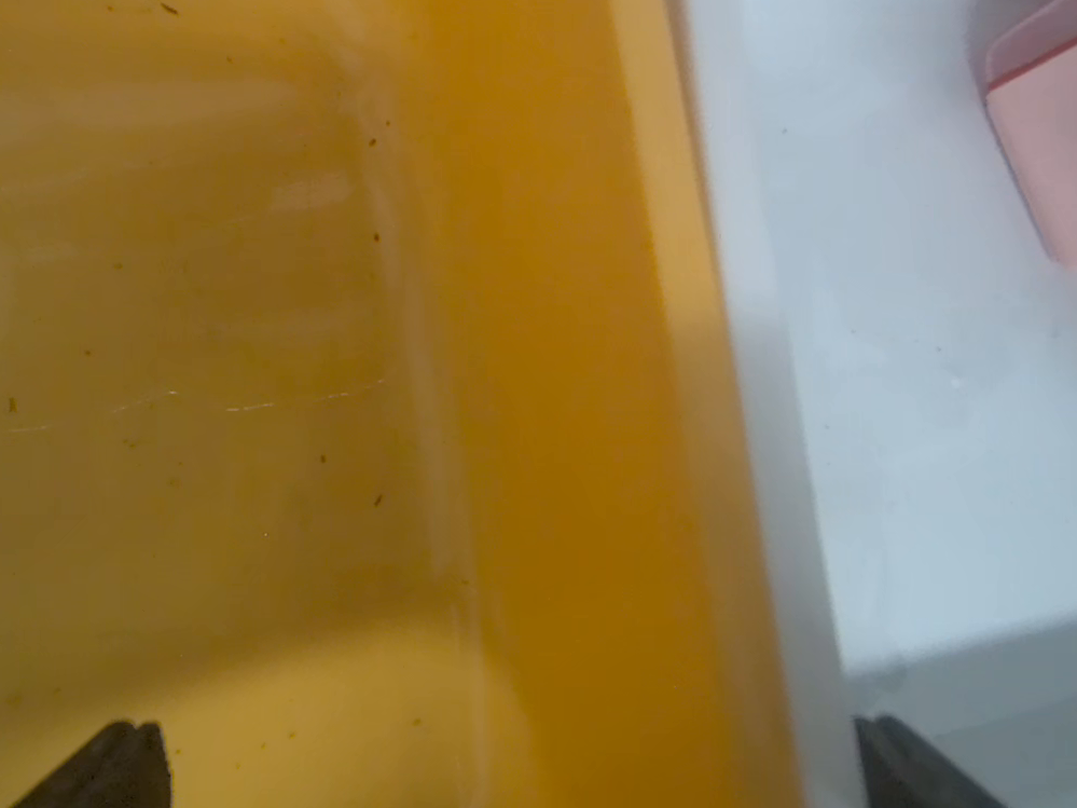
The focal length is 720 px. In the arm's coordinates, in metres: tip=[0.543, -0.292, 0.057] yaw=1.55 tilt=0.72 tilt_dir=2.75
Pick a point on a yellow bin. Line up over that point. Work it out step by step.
Yellow bin: pixel (96, 322)
Spot straight below the gripper: (429, 679)
Error right in the image ≈ -0.060 m
Error up in the image ≈ 0.058 m
Image right, in the arm's axes = (cos(yaw), sin(yaw)) = (cos(1.55), sin(1.55)) = (0.021, 1.000)
Image up, in the arm's axes = (-sin(yaw), cos(yaw)) = (-1.000, 0.021)
Move = error right · image right + error up · image up = -0.060 · (0.021, 1.000) + 0.058 · (-1.000, 0.021) = (-0.059, -0.059) m
Target = tip + move = (0.543, -0.292) + (-0.059, -0.059) = (0.484, -0.351) m
Length of the move = √((-0.059)² + (-0.059)²) = 0.083 m
Lined up before moving (within 0.02 m)? 0.083 ≥ 0.02, so no
